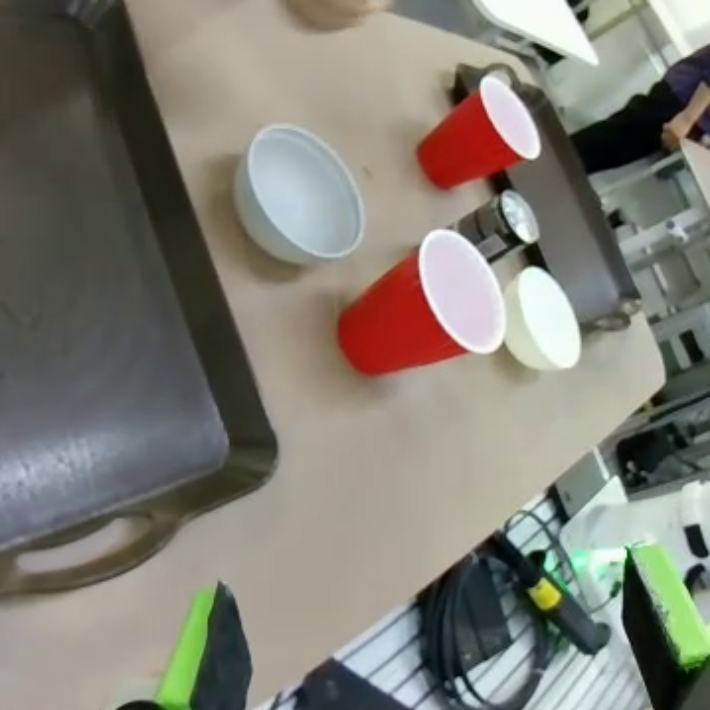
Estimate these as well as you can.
the cup located at (434,311) span across	7.9 cm
true width of the white bowl located at (299,202)	10.9 cm
the cup located at (434,311) z distance from camera	48.0 cm
more distant of the tray located at (8,364) / the white bowl located at (299,202)	the white bowl
the cup located at (434,311) major axis length	12.3 cm
